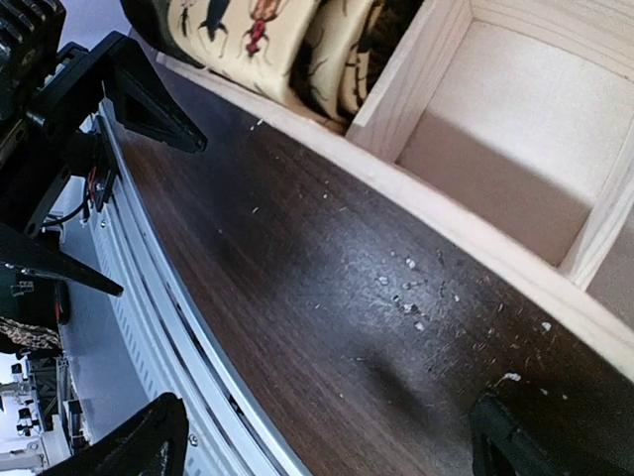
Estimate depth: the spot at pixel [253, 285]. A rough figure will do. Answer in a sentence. The distance from the camera to the spot at pixel [253, 285] comes out to 18 cm.
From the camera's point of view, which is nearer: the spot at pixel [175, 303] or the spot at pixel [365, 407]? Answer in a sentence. Of the two, the spot at pixel [175, 303] and the spot at pixel [365, 407], the one nearest the camera is the spot at pixel [365, 407].
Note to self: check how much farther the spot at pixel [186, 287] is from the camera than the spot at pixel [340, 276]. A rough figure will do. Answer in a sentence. Along the optical axis, the spot at pixel [186, 287] is offset behind the spot at pixel [340, 276] by 8 cm.
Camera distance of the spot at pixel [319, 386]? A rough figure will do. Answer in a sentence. Looking through the camera, the spot at pixel [319, 386] is about 15 cm away.
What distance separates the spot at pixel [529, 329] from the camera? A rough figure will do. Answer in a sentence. The spot at pixel [529, 329] lies at roughly 10 cm from the camera.
